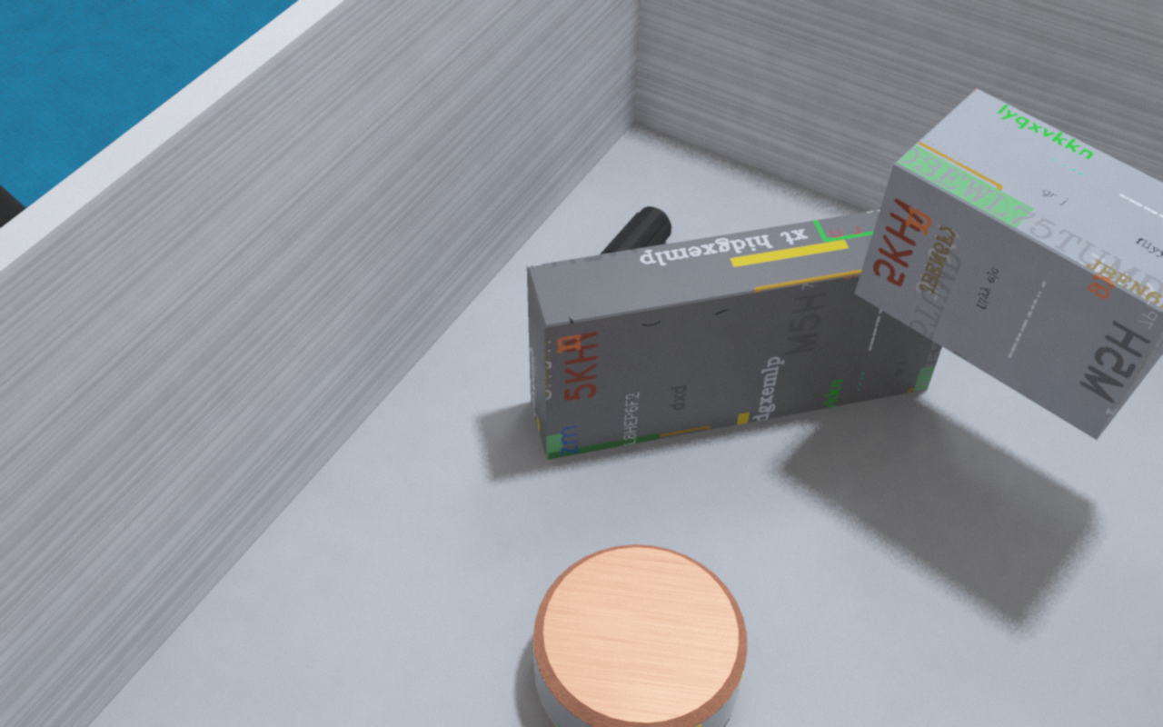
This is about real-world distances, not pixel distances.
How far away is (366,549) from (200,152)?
208 mm

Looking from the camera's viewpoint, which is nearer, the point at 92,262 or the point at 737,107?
the point at 92,262

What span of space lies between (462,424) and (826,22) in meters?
0.274

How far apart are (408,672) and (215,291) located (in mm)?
177

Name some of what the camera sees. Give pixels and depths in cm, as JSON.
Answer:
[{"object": "box", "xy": [711, 335], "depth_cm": 55.8}]

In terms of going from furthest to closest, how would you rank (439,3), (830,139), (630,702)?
1. (830,139)
2. (439,3)
3. (630,702)

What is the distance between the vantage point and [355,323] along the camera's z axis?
56.8cm

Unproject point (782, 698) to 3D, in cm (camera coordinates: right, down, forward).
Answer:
(8.3, 13.7, 52.2)

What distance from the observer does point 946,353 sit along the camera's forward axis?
2.120 ft

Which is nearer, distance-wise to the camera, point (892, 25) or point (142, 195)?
point (142, 195)

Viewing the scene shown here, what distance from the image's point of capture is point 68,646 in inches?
18.80

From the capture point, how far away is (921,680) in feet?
1.733

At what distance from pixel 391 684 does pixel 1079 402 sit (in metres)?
0.297

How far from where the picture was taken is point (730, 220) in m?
0.708

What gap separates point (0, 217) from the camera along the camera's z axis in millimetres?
467

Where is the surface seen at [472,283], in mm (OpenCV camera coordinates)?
(-56, -41, 657)

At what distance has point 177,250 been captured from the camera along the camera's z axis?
44.0cm

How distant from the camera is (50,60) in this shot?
2.316 meters
